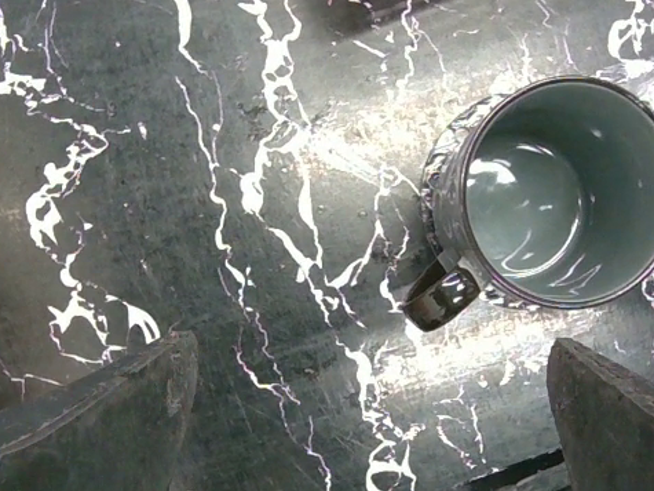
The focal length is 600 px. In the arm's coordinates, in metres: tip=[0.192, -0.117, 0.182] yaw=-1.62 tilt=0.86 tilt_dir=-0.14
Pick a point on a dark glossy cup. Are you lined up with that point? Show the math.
Dark glossy cup: at (554, 189)
Going straight down, the gripper lands at: (342, 305)
Gap right in the image ~ 0.111 m
Gap up in the image ~ 0.062 m
Image right, in the arm's axes = (cos(yaw), sin(yaw)) = (cos(-1.62), sin(-1.62)) = (-0.049, -0.999)
Image up, in the arm's axes = (-sin(yaw), cos(yaw)) = (0.999, -0.049)
Move = gap right * image right + gap up * image up = 0.111 * (-0.049, -0.999) + 0.062 * (0.999, -0.049) = (0.056, -0.114) m
New position = tip + move = (0.192, -0.117) + (0.056, -0.114) = (0.248, -0.231) m
Distance to move = sqrt(0.056**2 + (-0.114)**2) = 0.127 m
Lined up (within 0.02 m)? 0.127 >= 0.02, so no
